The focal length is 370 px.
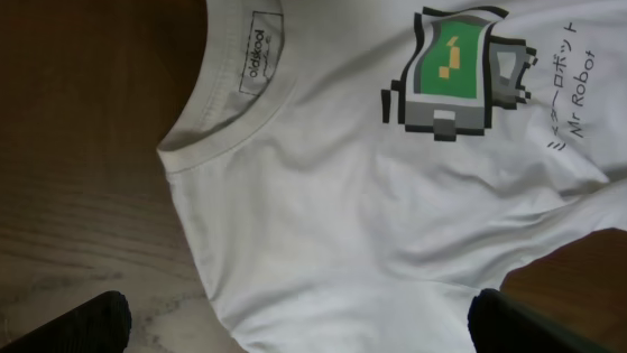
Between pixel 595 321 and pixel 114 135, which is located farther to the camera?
pixel 595 321

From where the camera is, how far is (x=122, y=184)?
0.230 m

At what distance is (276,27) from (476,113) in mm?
179

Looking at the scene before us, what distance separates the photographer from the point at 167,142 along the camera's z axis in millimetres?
236

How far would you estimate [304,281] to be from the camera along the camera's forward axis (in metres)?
0.276

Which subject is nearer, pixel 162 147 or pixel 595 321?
pixel 162 147

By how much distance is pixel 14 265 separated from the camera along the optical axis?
0.702ft

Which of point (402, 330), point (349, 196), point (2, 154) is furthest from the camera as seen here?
point (402, 330)

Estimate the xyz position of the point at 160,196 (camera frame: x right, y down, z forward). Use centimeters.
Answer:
(-10.1, 1.3, 23.8)

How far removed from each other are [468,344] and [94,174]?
33.7 centimetres

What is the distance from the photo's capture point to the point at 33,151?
21.2 centimetres

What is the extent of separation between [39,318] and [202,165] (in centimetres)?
14.1

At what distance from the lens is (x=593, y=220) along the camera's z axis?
1.202 ft

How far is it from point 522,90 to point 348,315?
24.3 centimetres

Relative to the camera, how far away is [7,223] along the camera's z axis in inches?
8.30

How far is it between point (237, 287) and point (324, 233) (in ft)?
0.247

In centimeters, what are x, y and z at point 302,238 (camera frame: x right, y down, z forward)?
(-0.9, 4.6, 27.2)

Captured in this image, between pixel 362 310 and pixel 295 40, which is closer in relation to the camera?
pixel 295 40

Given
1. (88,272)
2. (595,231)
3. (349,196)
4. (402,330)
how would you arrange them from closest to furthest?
(88,272)
(349,196)
(402,330)
(595,231)

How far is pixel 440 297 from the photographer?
318 millimetres

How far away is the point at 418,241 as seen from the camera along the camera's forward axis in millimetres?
305

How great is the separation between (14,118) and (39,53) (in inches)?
1.63

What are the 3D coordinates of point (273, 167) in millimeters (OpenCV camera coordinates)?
(-29, -6, 259)
